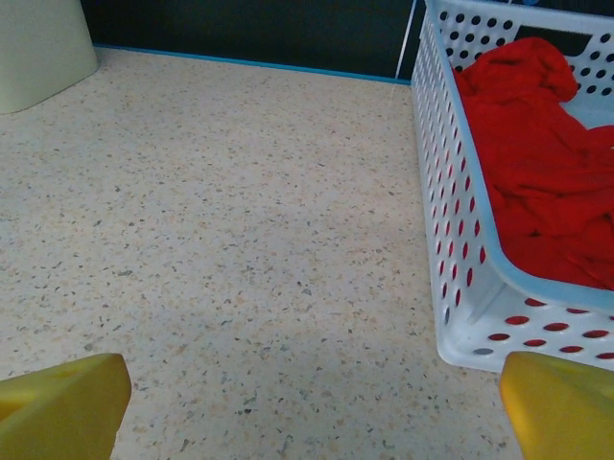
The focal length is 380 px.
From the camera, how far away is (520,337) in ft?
0.490

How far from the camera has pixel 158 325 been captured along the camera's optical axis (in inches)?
7.37

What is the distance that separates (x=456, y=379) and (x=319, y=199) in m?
0.139

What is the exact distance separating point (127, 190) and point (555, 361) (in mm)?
253

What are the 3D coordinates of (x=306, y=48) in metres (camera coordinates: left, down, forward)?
(0.002, -0.210, 0.423)

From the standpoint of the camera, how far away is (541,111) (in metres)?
0.321

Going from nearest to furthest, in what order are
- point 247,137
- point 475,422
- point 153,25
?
point 475,422 → point 247,137 → point 153,25

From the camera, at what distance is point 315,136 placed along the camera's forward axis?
31.5 centimetres

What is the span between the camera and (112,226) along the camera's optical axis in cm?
22.9

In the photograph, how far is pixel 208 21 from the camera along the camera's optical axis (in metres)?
0.413

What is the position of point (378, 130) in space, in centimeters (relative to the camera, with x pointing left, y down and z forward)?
(-6.1, -9.0, 32.9)

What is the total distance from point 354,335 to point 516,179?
14.4 cm

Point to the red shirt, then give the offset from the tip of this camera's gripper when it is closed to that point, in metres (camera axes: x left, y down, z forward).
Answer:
(537, 183), offset (-0.141, -0.066, 0.137)

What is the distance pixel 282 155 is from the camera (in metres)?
0.293

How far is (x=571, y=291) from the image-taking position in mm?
114

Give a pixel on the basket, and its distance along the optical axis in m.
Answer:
[450, 241], 0.184 m

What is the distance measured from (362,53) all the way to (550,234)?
29.8 cm

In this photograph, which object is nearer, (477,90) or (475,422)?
(475,422)

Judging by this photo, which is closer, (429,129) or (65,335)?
(65,335)
